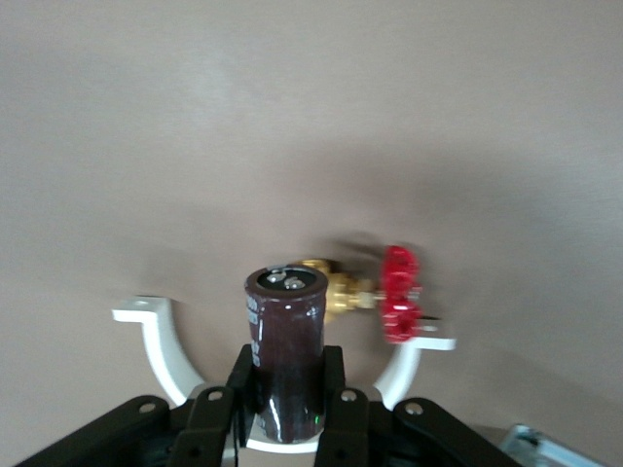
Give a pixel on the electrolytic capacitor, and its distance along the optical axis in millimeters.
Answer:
[284,353], 133 millimeters

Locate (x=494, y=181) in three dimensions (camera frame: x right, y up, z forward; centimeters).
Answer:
(9.9, 3.1, 20.6)

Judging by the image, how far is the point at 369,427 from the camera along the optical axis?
10.5 centimetres

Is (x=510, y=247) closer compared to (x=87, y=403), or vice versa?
(x=510, y=247)

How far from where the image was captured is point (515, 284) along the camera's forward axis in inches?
8.58

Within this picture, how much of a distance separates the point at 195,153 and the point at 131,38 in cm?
7.0

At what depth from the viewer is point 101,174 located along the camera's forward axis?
22.9 cm

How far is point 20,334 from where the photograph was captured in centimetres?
26.4

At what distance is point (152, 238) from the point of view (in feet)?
0.776

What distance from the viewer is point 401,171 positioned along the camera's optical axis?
0.688 feet

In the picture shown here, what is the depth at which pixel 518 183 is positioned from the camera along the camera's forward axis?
0.671ft

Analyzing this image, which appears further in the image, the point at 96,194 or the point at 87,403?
the point at 87,403

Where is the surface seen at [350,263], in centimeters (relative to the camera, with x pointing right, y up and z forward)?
(2.2, -1.5, 22.6)

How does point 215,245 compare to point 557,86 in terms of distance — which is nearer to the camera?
point 557,86

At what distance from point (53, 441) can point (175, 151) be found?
9.66 inches

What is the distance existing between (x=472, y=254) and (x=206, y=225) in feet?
0.519

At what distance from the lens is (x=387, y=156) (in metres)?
0.209

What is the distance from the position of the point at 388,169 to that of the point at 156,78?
141 millimetres
